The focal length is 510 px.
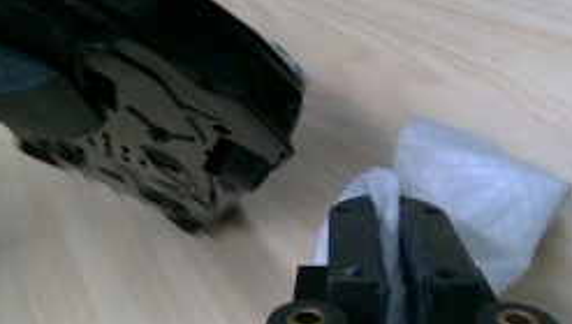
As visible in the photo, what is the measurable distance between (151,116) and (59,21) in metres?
0.030

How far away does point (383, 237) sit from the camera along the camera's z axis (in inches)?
3.65

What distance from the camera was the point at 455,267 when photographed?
71 mm

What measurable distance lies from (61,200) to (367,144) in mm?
176

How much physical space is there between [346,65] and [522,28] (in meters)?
0.070

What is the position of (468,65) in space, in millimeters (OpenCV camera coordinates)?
(64, -34, 174)

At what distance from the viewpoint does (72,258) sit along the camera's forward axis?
0.236 meters

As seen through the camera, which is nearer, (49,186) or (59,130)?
(59,130)

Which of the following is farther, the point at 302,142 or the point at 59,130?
the point at 302,142

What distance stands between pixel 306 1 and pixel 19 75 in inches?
7.59

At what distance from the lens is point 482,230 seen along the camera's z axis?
9.5cm

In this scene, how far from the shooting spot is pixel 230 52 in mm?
103

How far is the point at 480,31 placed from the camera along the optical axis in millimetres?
181

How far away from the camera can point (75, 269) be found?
0.750 ft

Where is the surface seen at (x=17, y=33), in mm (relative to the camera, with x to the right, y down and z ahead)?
(-48, -23, 98)

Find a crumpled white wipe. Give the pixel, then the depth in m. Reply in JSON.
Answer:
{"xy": [485, 195], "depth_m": 0.093}

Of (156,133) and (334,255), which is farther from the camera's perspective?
(156,133)

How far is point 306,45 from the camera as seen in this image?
23.7 centimetres
